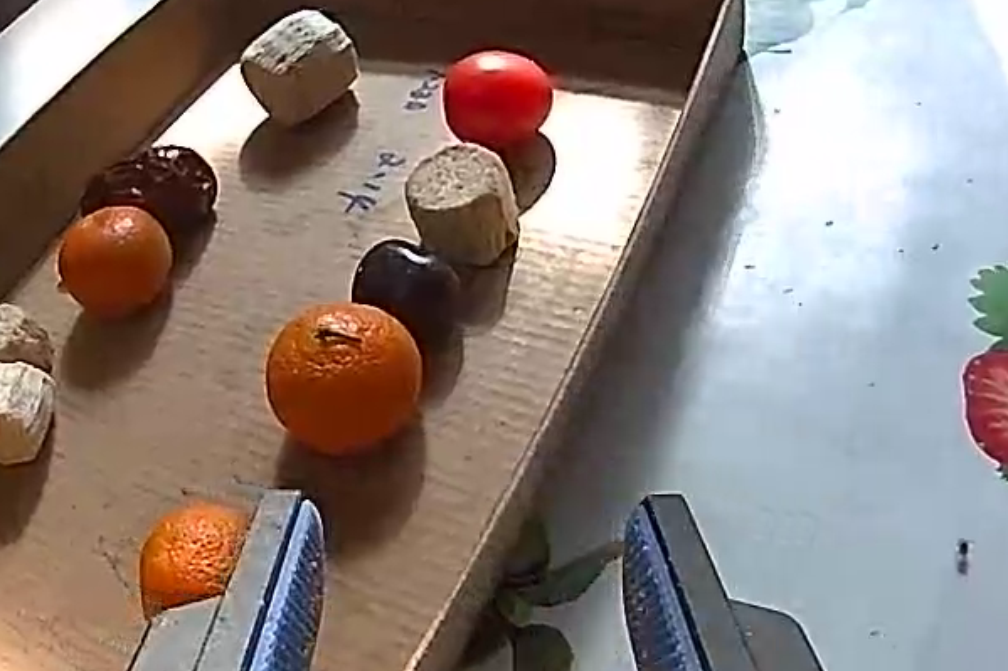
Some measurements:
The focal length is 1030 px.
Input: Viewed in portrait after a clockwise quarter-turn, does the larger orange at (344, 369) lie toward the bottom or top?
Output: top
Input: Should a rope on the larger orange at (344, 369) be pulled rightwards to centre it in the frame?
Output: yes
